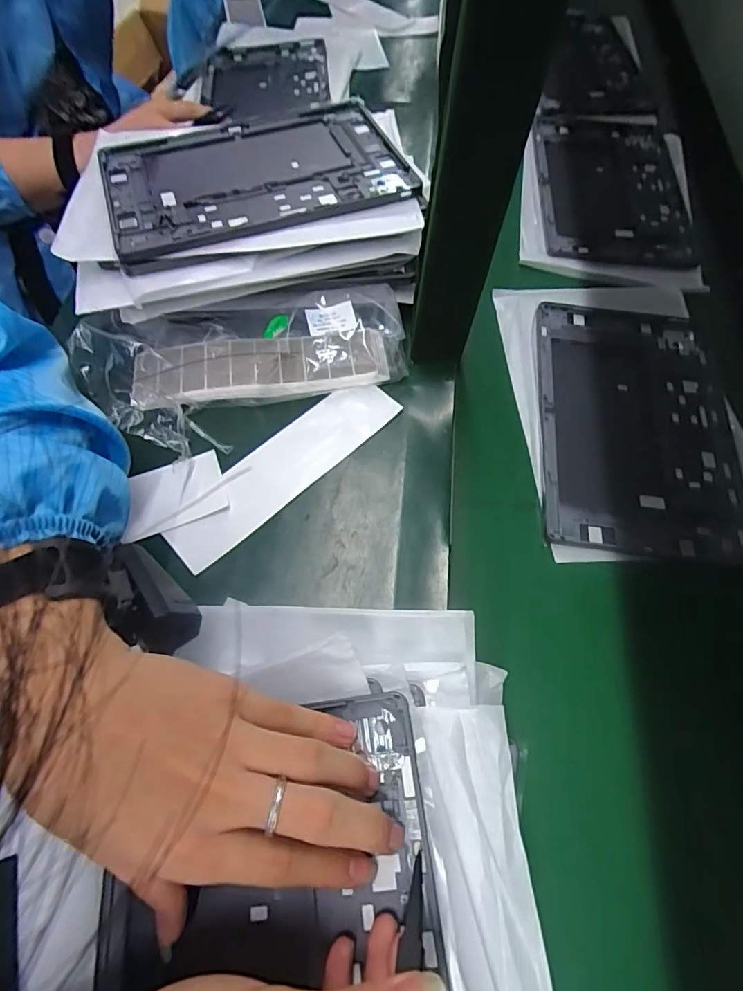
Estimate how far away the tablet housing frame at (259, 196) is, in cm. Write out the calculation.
Opposite edges: (108, 219), (403, 156)
True span ≈ 25.7 cm
Span in pixels = √((403 − 108)² + (219 − 156)²) = 302 px
Focal length ≈ 460 px
Depth = focal length × true span ÷ span in pixels = 460 × 25.7 ÷ 302 = 39.1 cm
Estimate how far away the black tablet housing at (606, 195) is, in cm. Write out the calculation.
Opposite edges: (540, 201), (684, 201)
True span ≈ 17.0 cm
Span in pixels = 684 − 540 = 144 px
Depth = focal length × true span ÷ span in pixels = 460 × 17.0 ÷ 144 = 54.3 cm
